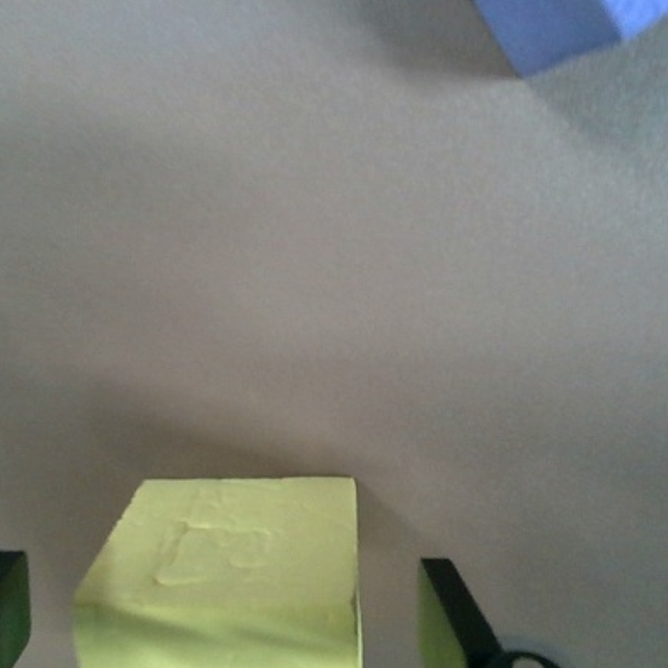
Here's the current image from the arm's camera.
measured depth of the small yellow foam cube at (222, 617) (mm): 130
